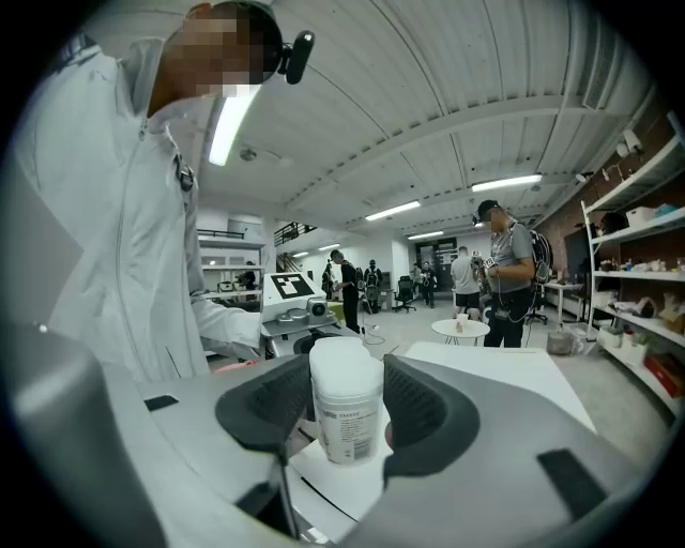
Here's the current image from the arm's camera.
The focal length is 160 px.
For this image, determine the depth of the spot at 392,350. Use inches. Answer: 97.3 in
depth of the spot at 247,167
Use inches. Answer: 83.7 in
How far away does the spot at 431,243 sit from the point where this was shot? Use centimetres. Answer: 526.4 cm
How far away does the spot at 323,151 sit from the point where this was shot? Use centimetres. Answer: 204.7 cm
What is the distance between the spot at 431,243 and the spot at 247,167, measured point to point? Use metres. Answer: 5.622 m
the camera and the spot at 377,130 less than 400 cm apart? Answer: yes
